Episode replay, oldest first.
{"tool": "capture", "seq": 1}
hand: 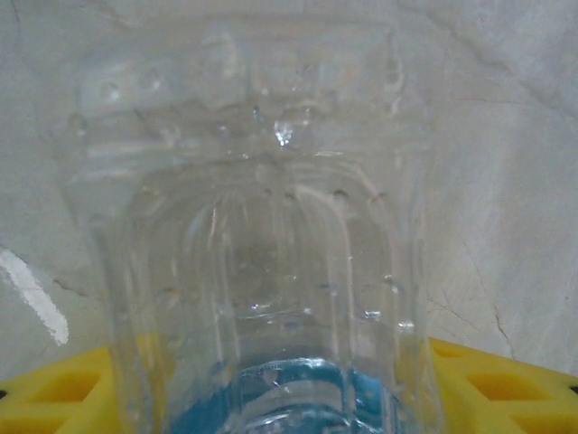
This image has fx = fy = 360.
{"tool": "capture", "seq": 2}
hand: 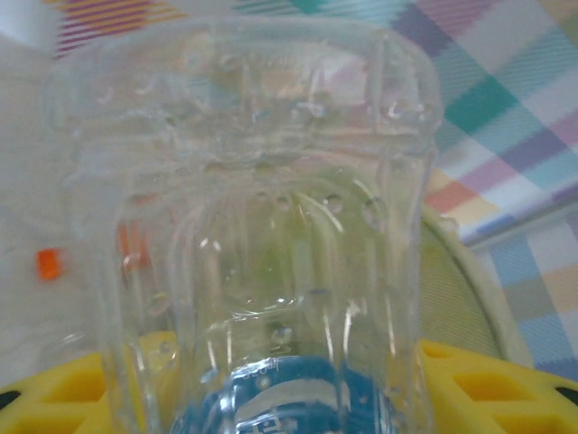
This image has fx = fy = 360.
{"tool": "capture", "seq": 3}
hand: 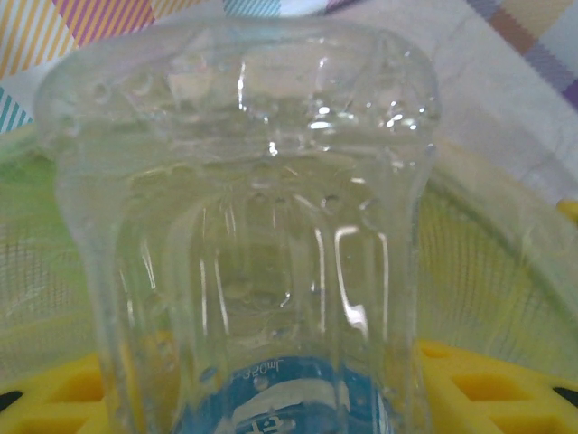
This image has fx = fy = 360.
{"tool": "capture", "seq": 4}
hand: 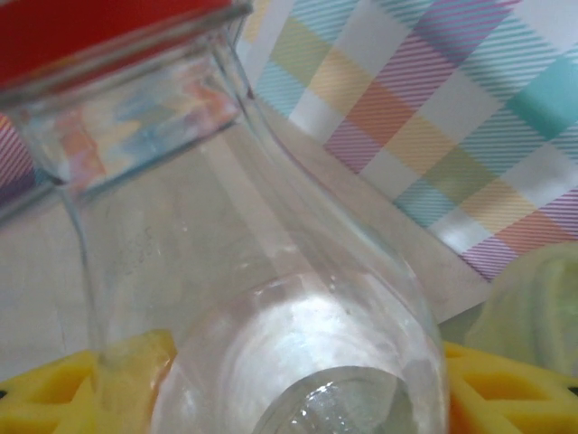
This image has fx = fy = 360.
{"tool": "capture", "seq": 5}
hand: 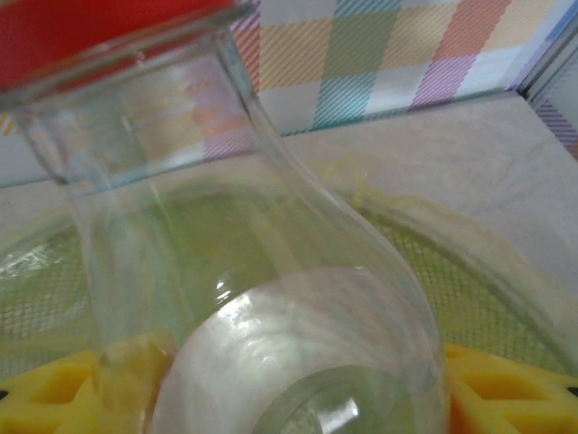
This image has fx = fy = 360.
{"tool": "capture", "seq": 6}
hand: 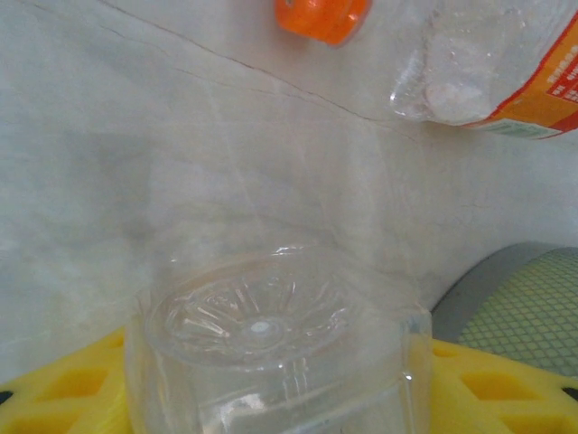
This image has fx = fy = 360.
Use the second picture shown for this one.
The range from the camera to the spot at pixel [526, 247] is 0.819 meters.
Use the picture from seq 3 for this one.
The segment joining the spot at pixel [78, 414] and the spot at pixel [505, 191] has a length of 0.130 meters.
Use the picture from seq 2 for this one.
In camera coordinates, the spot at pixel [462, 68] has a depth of 0.506 meters.
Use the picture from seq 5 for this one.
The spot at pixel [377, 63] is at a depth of 0.485 meters.
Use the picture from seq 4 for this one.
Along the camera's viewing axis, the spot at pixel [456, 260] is 0.691 meters out.
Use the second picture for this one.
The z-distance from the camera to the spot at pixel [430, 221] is 0.325 meters.
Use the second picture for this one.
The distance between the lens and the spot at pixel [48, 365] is 0.341 meters.
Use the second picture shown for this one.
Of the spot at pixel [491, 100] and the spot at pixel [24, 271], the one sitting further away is the spot at pixel [491, 100].
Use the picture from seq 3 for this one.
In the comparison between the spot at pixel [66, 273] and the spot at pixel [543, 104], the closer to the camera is the spot at pixel [66, 273].
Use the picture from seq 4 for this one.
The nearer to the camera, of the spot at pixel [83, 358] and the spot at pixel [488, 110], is the spot at pixel [83, 358].
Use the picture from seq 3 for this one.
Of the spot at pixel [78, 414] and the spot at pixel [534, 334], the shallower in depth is the spot at pixel [78, 414].
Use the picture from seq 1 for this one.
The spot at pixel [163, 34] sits 0.088 meters from the camera.
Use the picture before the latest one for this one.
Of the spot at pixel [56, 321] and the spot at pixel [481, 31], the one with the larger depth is the spot at pixel [481, 31].
